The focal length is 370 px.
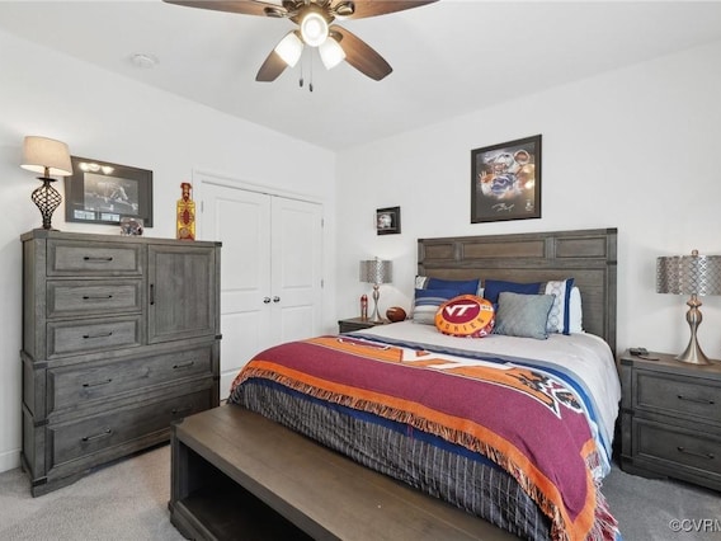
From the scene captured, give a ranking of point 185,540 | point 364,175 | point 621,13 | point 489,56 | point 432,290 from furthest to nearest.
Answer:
point 364,175 > point 432,290 > point 489,56 > point 621,13 > point 185,540

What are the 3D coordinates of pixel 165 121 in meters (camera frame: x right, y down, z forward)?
(-1.65, -1.26, 3.06)

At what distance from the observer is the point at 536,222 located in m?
3.27

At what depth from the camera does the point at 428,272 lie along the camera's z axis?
3822mm

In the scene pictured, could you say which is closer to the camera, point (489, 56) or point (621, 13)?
point (621, 13)

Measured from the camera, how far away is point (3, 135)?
2.23 metres

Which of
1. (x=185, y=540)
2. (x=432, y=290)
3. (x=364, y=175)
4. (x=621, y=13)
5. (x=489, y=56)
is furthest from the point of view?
(x=364, y=175)

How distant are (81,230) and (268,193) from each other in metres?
1.79

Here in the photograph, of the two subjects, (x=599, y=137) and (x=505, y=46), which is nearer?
(x=505, y=46)

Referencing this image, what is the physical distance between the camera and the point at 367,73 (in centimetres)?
225

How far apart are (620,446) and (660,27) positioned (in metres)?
2.72

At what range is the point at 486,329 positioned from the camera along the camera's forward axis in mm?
2605

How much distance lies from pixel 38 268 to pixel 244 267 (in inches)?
72.1

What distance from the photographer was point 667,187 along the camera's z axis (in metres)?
2.70

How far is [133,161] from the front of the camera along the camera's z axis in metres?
2.85

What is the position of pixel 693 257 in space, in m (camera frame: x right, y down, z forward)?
(1.98, -0.08, 2.32)

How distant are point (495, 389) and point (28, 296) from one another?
2.62 metres

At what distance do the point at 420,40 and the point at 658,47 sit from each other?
162 centimetres

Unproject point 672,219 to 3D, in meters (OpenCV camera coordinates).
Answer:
(2.15, -0.36, 2.68)

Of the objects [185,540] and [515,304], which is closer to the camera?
[185,540]

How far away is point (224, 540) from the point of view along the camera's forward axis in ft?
5.12

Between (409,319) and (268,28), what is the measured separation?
262 centimetres

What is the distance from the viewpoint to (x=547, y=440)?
125 centimetres
